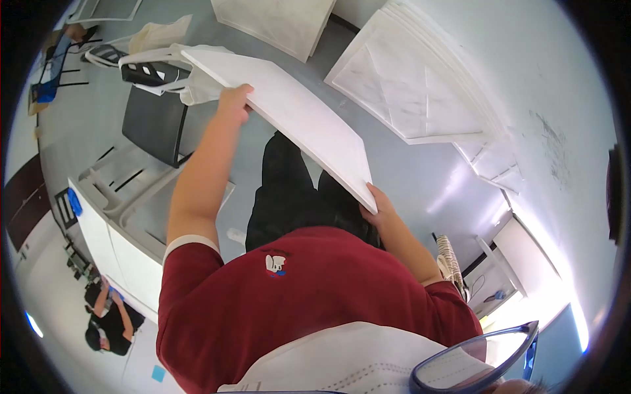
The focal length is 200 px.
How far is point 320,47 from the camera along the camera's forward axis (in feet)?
2.61

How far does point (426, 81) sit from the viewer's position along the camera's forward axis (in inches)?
20.09

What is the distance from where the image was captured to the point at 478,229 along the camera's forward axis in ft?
4.35

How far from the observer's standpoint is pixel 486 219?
50.93 inches

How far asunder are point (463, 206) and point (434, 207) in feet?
0.98

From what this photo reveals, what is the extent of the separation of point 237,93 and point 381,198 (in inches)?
15.14

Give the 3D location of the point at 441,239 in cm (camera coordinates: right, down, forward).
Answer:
(89.2, 30.8, 117.9)

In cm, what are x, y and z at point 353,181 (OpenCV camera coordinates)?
(8.9, -3.2, 43.7)

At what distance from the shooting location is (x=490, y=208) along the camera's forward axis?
49.70 inches

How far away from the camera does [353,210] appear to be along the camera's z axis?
483 millimetres

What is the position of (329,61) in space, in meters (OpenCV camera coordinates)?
(0.081, -0.684, 0.861)

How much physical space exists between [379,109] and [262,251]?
0.90m

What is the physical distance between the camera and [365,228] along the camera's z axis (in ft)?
1.52

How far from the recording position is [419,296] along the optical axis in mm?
189

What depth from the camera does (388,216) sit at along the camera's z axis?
0.43 metres

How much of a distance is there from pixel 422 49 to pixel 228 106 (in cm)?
52.2
